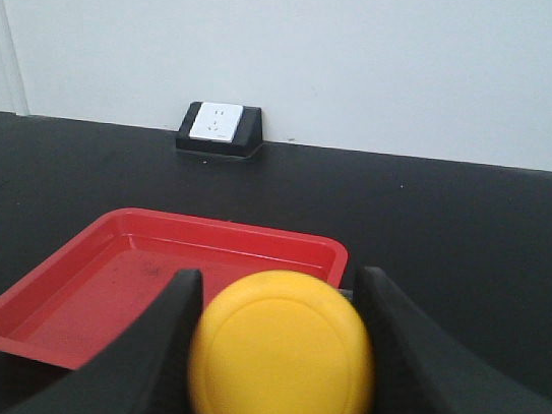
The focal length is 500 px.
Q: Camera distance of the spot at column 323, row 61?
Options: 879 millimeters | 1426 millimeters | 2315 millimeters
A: 879 millimeters
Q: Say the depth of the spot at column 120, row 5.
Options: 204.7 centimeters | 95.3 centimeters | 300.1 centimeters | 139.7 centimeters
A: 95.3 centimeters
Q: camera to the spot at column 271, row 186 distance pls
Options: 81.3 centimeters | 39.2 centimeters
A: 81.3 centimeters
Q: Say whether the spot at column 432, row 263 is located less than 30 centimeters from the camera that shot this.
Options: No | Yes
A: No
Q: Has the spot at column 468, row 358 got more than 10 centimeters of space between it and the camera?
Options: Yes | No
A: No
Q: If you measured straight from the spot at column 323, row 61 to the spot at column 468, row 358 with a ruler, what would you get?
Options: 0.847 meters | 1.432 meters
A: 0.847 meters
